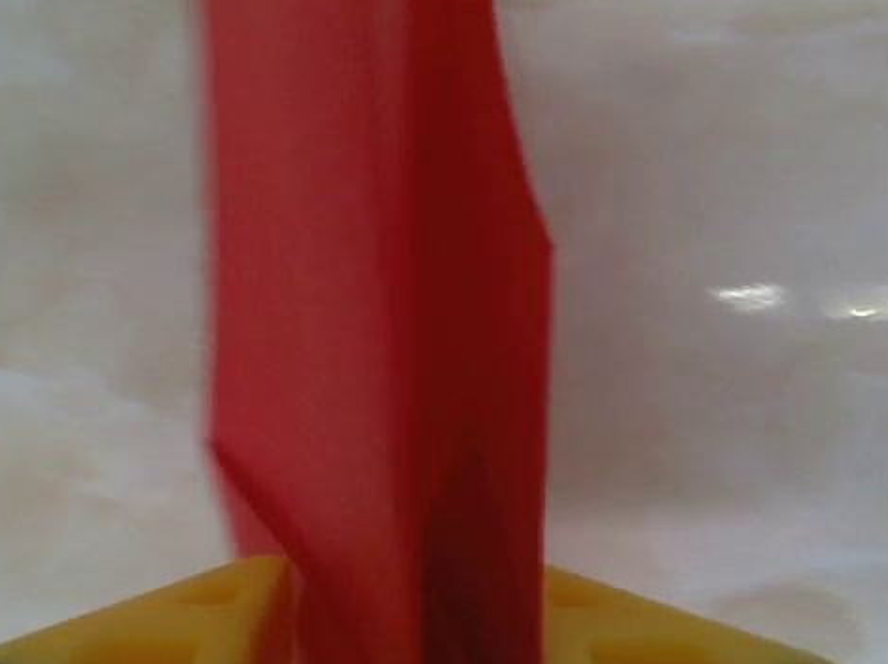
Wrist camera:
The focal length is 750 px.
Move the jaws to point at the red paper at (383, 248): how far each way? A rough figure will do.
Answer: 0 centimetres to the left and 3 centimetres up
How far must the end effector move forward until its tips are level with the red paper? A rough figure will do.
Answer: Around 4 centimetres
